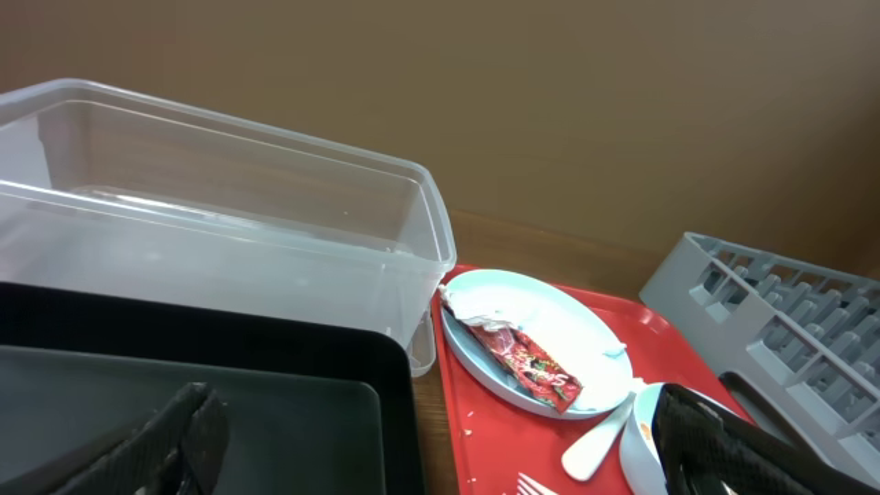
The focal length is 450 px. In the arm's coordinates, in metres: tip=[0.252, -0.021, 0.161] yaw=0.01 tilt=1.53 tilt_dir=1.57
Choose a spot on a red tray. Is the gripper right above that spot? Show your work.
Red tray: at (517, 442)
Where the gripper would land: below the picture
Offset right in the picture ≈ 0.113 m
Offset up in the picture ≈ 0.146 m
Picture right, in the arm's axes = (cos(yaw), sin(yaw)) = (cos(0.01), sin(0.01)) = (1.000, 0.010)
Picture up, in the arm's axes = (-sin(yaw), cos(yaw)) = (-0.010, 1.000)
Move = offset right × picture right + offset up × picture up = 0.113 × (1.000, 0.010) + 0.146 × (-0.010, 1.000) = (0.112, 0.147) m
New position = tip + move = (0.252, -0.021) + (0.112, 0.147) = (0.364, 0.126) m
Distance to move = √(0.112² + 0.147²) = 0.185 m
Lined up (within 0.02 m)? 0.185 ≥ 0.02, so no
